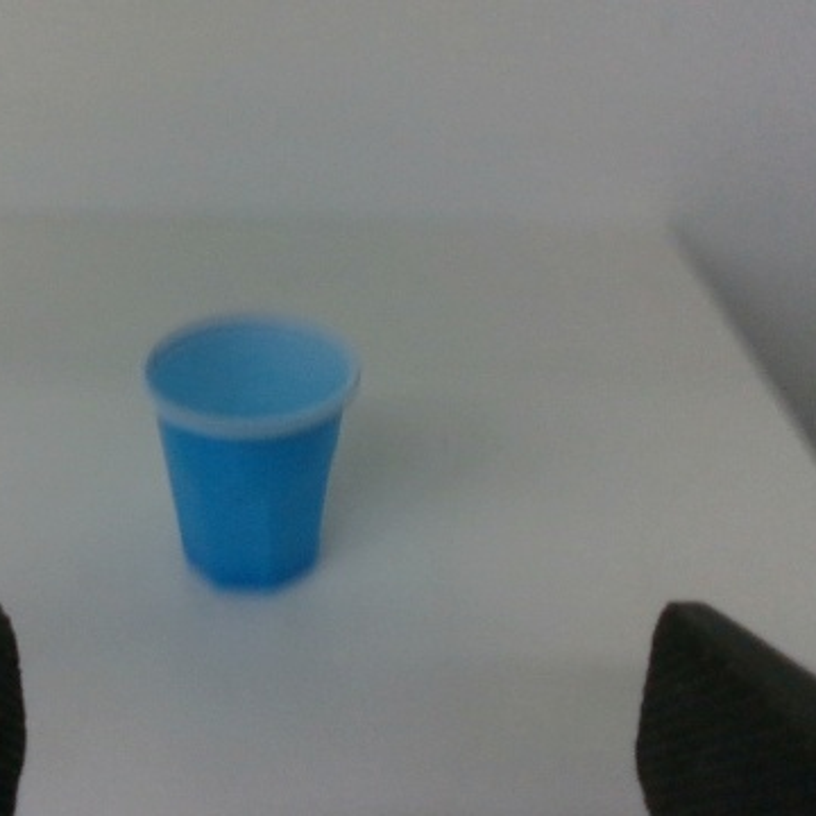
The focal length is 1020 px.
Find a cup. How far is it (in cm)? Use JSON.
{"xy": [250, 375], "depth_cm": 35.0}
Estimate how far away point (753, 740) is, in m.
0.09
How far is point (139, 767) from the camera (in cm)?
29.6
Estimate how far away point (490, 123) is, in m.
0.59
